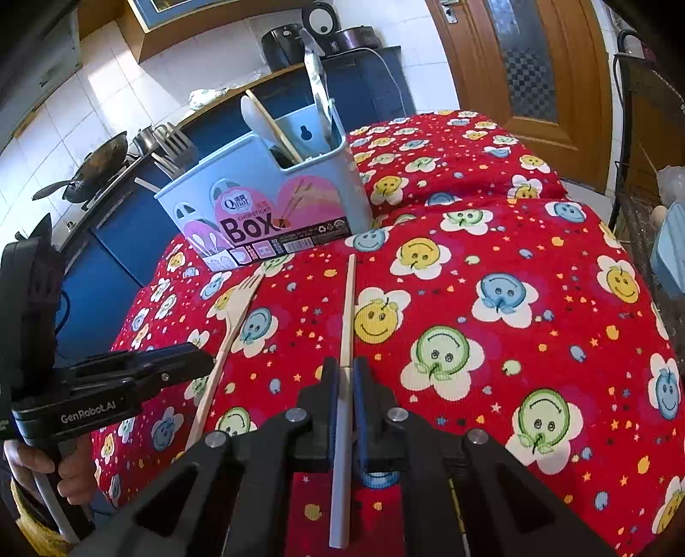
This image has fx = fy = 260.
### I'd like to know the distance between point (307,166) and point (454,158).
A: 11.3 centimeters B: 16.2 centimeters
B

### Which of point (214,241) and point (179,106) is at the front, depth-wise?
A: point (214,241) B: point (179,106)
A

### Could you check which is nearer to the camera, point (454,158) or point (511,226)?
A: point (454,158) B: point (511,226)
B

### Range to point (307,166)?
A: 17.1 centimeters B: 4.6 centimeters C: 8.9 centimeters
A

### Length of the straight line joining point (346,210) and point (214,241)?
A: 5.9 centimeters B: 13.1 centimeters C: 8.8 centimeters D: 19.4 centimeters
B

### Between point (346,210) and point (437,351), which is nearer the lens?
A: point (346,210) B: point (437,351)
B

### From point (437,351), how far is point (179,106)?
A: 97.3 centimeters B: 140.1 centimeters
B

